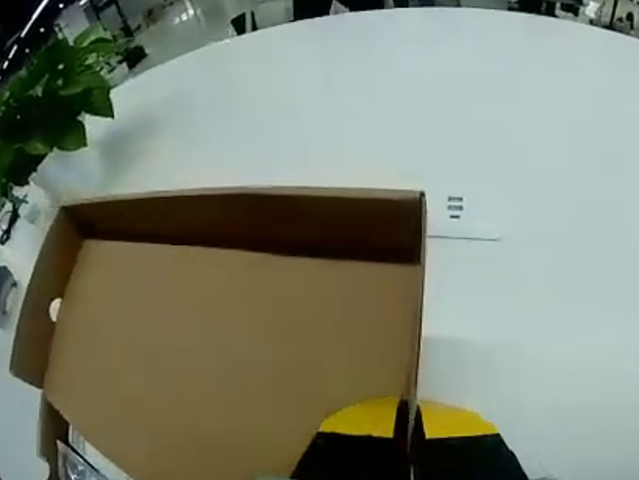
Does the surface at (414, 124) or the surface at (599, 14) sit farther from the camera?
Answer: the surface at (599, 14)
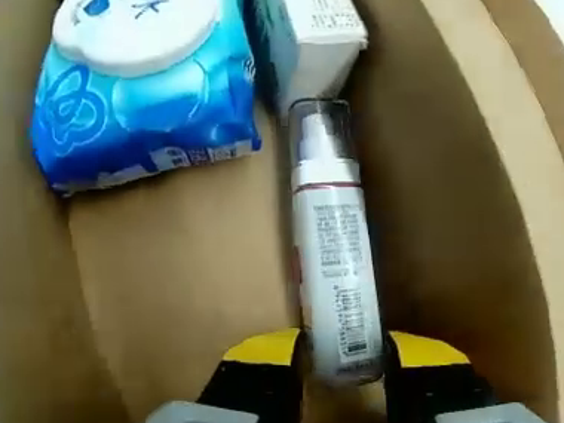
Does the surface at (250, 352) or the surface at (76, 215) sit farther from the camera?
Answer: the surface at (76, 215)
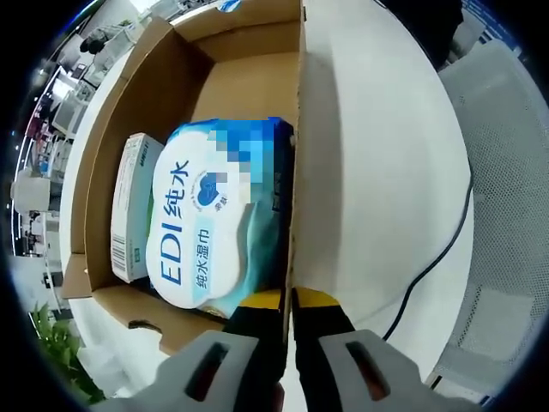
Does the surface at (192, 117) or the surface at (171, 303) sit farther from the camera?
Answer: the surface at (192, 117)
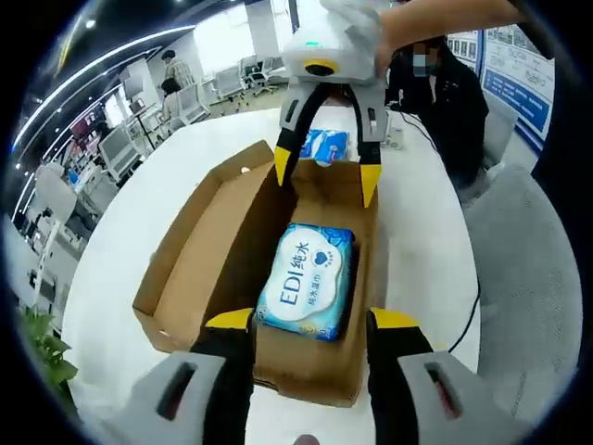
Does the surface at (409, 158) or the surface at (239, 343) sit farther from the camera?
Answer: the surface at (409, 158)
